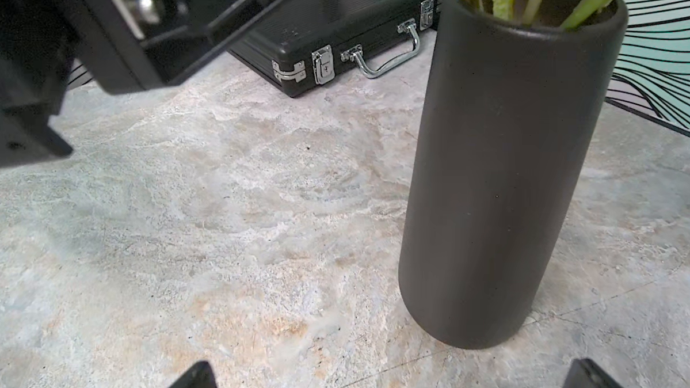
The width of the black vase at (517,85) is 7.8 centimetres.
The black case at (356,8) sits 52.9 centimetres from the camera.
